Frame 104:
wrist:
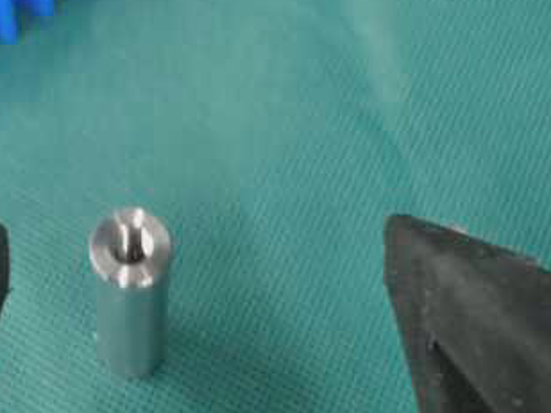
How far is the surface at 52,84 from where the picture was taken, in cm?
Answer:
The z-distance from the camera to the surface at 52,84 is 21.5cm.
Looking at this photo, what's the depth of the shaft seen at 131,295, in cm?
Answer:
Looking through the camera, the shaft seen at 131,295 is about 15.8cm away.
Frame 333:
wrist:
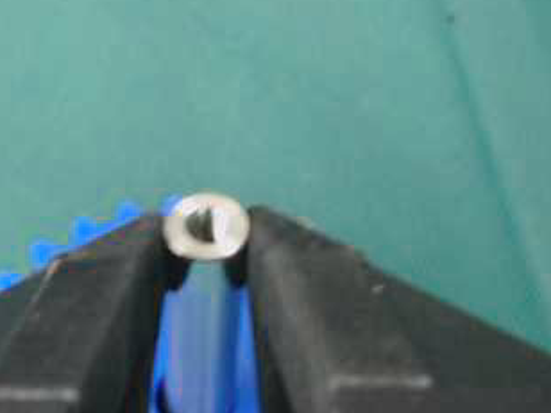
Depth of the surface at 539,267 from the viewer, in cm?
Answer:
The distance between the lens and the surface at 539,267 is 24.7cm.
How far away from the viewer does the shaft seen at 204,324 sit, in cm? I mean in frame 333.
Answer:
The photo places the shaft seen at 204,324 at a depth of 16.6cm.
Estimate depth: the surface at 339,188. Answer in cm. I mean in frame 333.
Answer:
The photo places the surface at 339,188 at a depth of 25.2cm.
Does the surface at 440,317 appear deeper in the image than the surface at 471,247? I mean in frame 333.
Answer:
no
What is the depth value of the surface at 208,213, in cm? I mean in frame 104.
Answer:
From where the picture was taken, the surface at 208,213 is about 20.6cm away.
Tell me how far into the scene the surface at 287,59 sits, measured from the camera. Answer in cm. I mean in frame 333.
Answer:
The surface at 287,59 is at a depth of 26.7cm.
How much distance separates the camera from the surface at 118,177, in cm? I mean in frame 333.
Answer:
In camera coordinates, the surface at 118,177 has a depth of 24.8cm.
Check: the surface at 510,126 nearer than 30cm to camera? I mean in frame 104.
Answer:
yes
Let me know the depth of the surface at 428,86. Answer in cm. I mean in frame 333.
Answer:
The camera sees the surface at 428,86 at a depth of 26.7cm.
